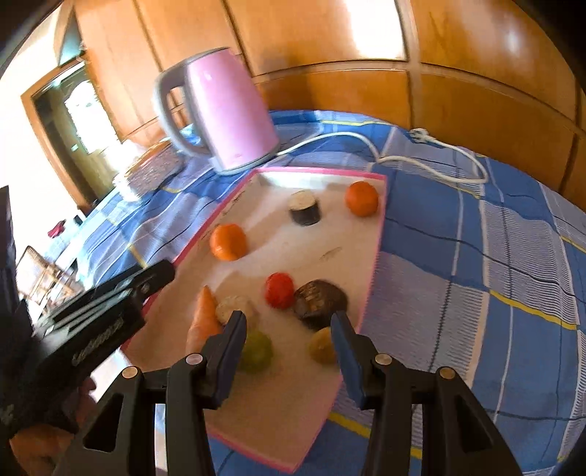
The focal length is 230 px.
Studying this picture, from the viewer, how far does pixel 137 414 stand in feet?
0.145

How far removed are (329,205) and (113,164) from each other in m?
3.419

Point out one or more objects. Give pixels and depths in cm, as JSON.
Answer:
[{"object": "yellow fruit", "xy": [322, 346], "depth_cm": 13.9}, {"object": "green fruit", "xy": [256, 350], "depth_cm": 14.4}, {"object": "pink-rimmed white tray", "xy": [278, 403], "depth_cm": 13.6}]

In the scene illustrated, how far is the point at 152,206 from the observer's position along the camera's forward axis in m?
0.410

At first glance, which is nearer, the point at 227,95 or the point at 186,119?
the point at 227,95

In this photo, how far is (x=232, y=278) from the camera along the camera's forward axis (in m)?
0.220

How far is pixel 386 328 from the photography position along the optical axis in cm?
15.7

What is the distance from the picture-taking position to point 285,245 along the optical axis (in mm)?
234

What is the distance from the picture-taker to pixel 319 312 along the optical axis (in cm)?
15.5

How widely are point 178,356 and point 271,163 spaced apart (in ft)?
1.040

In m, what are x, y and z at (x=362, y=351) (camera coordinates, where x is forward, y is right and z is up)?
(0.081, 0.030, -0.039)

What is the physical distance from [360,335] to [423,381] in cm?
3.6

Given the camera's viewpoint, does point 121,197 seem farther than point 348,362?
Yes

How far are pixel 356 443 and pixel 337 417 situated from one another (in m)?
0.025

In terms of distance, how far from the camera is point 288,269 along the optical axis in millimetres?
213

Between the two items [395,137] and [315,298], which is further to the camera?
[395,137]

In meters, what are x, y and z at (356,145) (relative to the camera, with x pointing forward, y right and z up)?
(0.354, 0.121, 0.196)

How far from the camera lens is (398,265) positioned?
0.629 ft
